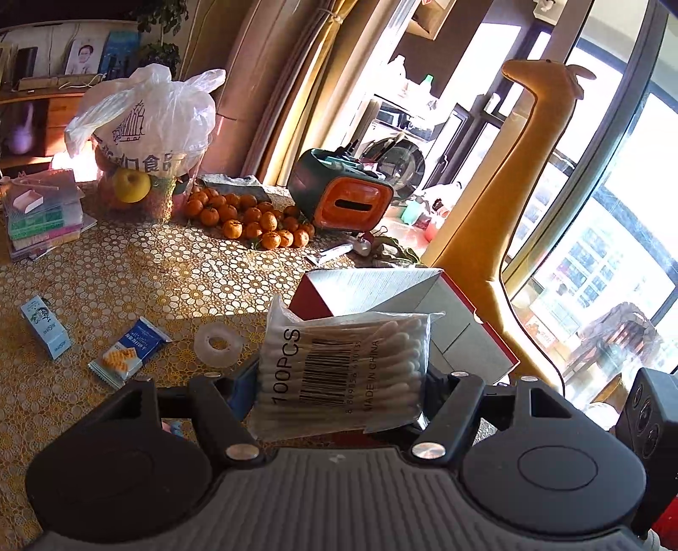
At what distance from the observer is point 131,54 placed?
106.0cm

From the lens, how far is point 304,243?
23.10 inches

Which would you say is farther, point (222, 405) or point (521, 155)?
point (521, 155)

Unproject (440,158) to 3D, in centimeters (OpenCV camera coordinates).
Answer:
(89.6, -105.1, 245.7)

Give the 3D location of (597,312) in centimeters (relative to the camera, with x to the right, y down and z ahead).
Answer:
(182.6, 20.9, 164.3)

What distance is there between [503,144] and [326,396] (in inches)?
41.59

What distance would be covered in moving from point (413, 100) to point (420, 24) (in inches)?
30.17

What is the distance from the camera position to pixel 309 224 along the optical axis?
24.64 inches

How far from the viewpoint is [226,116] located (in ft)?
4.659

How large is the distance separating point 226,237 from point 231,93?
1.252 meters

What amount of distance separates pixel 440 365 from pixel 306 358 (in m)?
0.433

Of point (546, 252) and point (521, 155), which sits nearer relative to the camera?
point (521, 155)

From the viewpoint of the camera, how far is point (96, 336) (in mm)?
283

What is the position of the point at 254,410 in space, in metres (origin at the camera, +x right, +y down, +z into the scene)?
(-0.032, 0.051, 0.116)

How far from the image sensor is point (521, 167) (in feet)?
2.290

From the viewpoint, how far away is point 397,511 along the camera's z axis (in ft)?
0.140

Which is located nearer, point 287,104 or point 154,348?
point 154,348

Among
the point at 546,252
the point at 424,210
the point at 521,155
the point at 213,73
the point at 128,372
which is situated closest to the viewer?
the point at 128,372

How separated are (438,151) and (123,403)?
2.706 meters

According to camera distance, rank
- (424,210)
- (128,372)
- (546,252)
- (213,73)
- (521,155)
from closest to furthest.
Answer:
1. (128,372)
2. (213,73)
3. (521,155)
4. (546,252)
5. (424,210)

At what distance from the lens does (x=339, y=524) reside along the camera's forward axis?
1.59 inches

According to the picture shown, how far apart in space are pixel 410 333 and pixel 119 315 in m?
0.354

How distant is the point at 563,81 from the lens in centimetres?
54.8
